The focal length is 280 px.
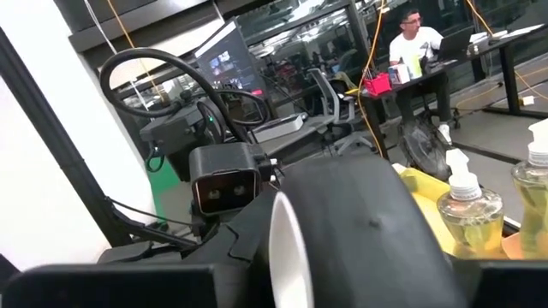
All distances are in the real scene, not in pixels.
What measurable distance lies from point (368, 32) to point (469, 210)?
10.777ft

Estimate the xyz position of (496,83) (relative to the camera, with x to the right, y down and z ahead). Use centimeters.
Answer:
(256.1, -85.2, 324.5)

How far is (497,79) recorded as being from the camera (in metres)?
3.278

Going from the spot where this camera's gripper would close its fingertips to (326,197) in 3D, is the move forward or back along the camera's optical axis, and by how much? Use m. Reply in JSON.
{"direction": "back", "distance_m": 0.037}

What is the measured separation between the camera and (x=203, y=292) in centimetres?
3.6

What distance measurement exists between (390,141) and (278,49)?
1.829 m

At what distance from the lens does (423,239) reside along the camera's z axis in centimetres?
6.2

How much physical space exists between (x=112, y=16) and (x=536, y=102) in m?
4.298

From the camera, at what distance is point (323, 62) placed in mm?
3393

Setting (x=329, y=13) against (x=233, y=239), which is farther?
(x=329, y=13)

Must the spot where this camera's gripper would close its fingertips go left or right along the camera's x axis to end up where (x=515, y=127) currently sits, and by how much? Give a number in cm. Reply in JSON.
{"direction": "right", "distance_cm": 202.5}

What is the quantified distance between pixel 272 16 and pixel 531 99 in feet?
9.256

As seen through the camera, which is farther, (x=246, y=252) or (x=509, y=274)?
(x=246, y=252)

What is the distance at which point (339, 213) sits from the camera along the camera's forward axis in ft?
0.223

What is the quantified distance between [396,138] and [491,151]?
75.1 cm

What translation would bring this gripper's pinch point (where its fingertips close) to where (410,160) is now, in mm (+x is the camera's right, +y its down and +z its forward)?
(1039, 21, 2105)

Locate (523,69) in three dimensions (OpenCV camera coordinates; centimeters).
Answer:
(297.1, -104.4, 334.4)

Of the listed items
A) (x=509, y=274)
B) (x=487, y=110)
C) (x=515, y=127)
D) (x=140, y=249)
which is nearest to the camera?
(x=509, y=274)

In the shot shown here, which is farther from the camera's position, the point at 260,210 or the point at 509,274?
the point at 260,210

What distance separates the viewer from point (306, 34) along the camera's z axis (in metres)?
3.342

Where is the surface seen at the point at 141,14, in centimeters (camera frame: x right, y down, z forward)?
(-147.4, -151.5, 294.7)

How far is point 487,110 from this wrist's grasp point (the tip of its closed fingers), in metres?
3.482

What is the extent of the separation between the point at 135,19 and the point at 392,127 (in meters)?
2.836

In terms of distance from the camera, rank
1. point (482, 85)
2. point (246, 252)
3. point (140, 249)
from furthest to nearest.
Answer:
point (482, 85)
point (140, 249)
point (246, 252)

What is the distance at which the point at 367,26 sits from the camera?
10.344 ft

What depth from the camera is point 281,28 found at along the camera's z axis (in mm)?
3306

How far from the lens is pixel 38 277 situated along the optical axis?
0.115 feet
